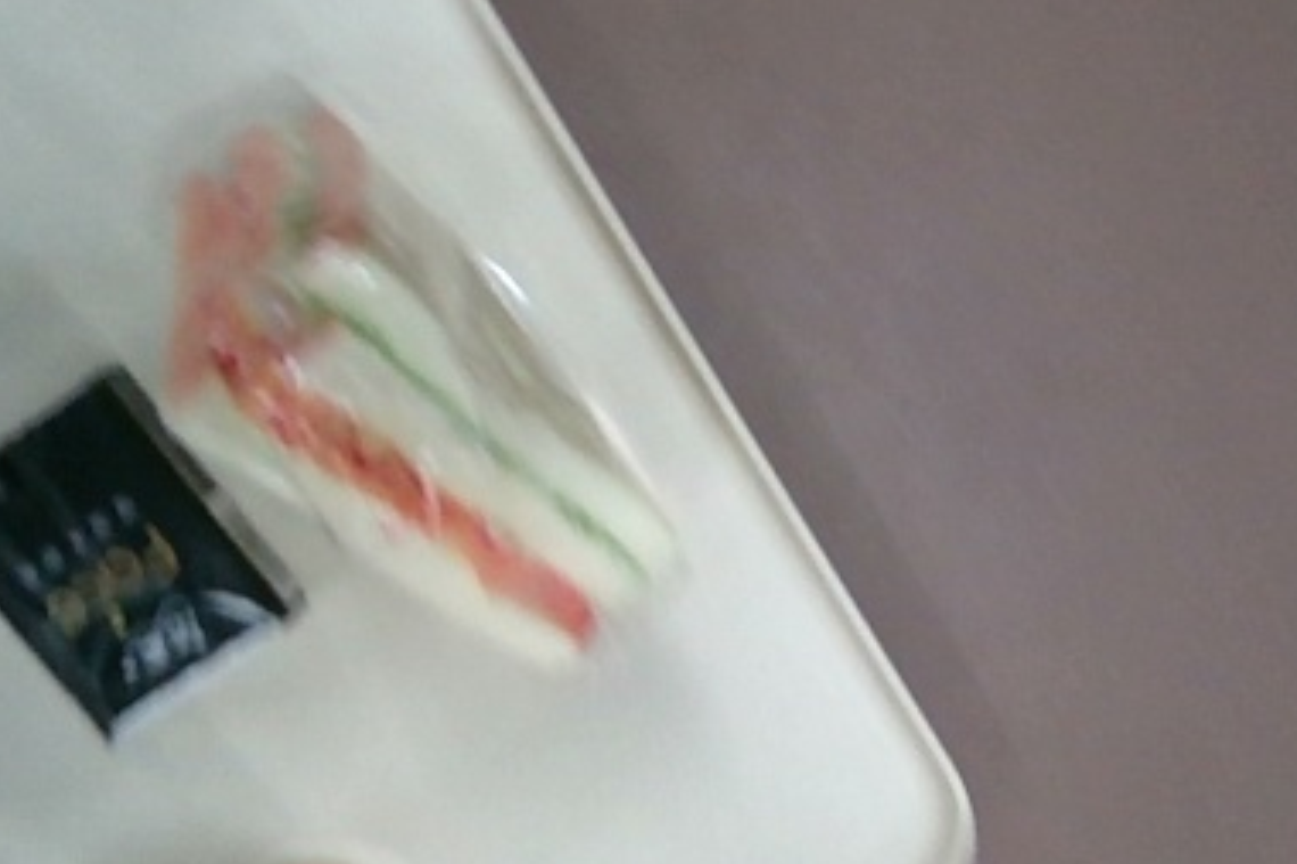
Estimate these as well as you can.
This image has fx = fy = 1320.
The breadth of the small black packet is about six centimetres.
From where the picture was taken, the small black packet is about thirty centimetres away.
